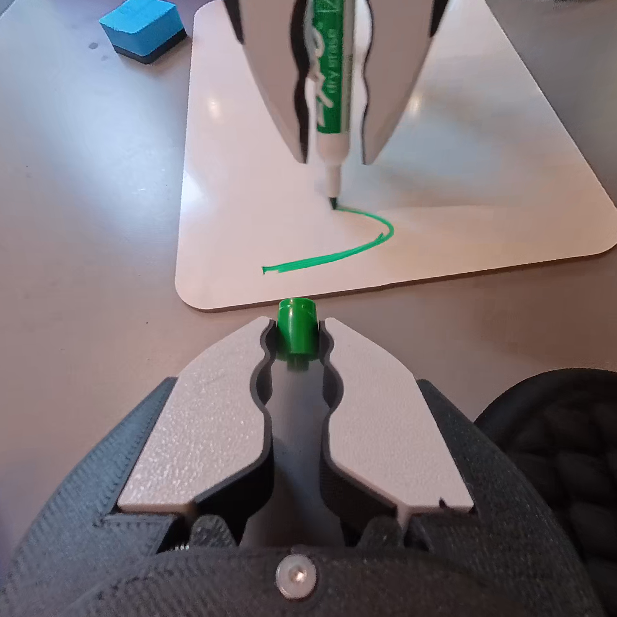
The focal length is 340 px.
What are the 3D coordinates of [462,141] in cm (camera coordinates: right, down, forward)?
(9.1, -9.6, 21.9)

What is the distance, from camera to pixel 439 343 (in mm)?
157

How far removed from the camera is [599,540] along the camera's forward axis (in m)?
0.101

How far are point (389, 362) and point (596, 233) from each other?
15.1cm

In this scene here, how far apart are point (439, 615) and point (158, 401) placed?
0.072m

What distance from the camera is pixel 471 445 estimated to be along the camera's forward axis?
7.4 cm

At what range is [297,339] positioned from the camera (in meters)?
0.128

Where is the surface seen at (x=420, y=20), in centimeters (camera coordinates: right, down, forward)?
(4.1, -10.5, 14.2)

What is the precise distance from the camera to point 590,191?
7.55 inches

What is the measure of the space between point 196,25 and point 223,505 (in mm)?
388

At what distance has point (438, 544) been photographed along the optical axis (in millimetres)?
54

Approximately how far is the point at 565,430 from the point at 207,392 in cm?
12.4

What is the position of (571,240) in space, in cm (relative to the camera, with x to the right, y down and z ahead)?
(13.0, -3.1, 17.7)

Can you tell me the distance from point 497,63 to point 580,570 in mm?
299

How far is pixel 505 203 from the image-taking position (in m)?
0.193

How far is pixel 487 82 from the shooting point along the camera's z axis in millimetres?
245

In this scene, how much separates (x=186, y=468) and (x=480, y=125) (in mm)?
250

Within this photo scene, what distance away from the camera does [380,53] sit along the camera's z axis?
0.151 m
